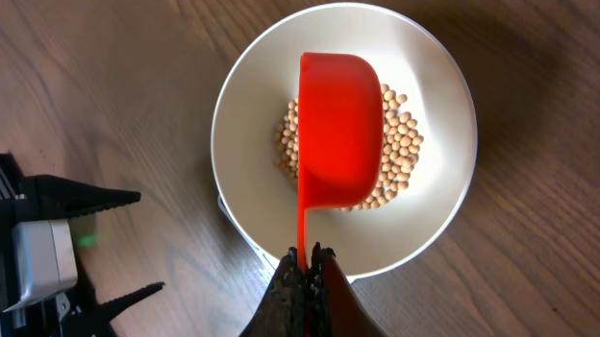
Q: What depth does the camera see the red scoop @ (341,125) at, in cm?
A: Maybe 9.4 cm.
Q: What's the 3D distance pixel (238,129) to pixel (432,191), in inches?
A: Roughly 5.6 in.
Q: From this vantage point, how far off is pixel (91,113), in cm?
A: Close to 43.1 cm.
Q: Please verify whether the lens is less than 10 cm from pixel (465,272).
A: no
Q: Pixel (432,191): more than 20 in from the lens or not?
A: no
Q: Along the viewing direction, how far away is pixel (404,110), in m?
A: Somewhere near 0.229 m.
